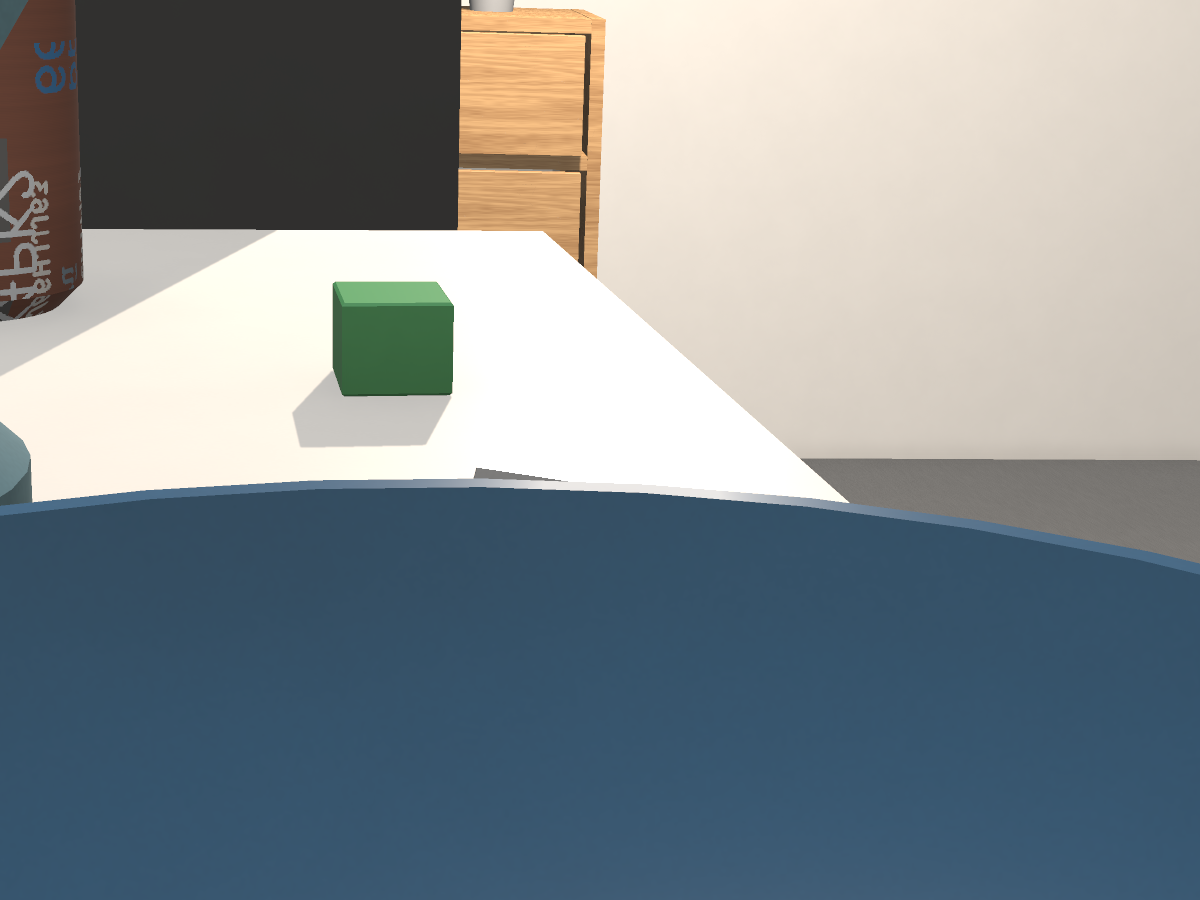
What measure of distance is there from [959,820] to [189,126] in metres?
0.779

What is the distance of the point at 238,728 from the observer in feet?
0.587

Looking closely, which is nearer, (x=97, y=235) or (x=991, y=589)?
(x=991, y=589)

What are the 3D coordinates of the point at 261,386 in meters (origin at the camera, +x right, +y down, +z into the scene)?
(-0.071, -0.013, 0.422)

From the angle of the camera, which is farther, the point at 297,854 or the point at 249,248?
the point at 249,248

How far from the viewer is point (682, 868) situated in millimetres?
176

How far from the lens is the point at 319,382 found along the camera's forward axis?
42.7 cm

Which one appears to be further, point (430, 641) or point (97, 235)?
point (97, 235)

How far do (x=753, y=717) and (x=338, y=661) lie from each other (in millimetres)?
38

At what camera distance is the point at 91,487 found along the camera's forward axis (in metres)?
0.344

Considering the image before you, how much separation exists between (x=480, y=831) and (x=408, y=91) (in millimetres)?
767

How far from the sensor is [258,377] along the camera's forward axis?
0.430 m

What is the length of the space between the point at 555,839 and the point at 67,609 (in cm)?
4.7

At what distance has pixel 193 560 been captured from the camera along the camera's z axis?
18.2 cm

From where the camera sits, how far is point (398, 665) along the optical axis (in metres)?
0.184

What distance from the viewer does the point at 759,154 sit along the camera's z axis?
345.6 cm

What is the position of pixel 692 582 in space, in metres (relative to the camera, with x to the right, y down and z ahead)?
(0.009, 0.012, 0.187)
